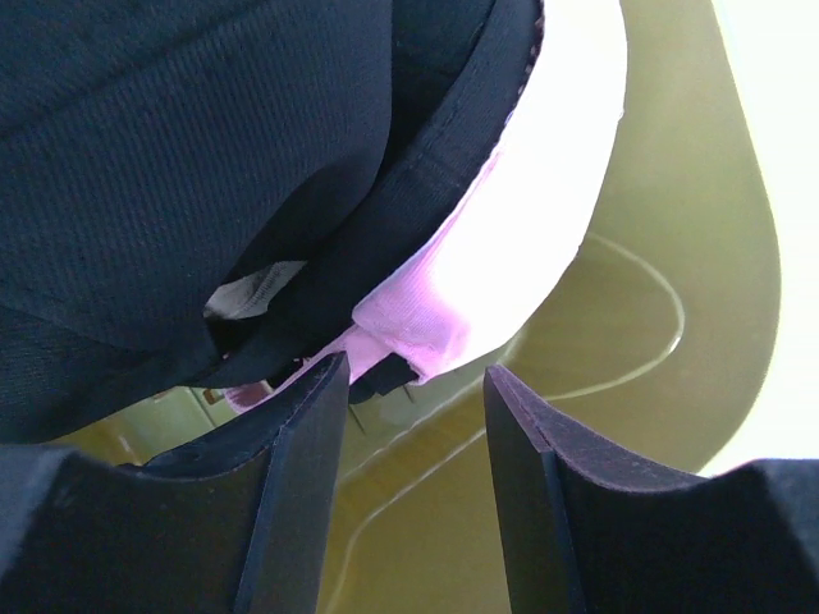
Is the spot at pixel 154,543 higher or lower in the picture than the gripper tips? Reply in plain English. The spot at pixel 154,543 is lower in the picture.
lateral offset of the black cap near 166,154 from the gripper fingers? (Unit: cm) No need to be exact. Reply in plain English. For the fingers to line up with the black cap near 166,154, the hand should shift 3cm to the left.
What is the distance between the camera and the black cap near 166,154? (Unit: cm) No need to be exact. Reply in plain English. In camera coordinates, the black cap near 166,154 has a depth of 7cm.
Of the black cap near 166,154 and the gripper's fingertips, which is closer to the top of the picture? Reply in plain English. The black cap near 166,154 is closer to the top edge than the gripper's fingertips.
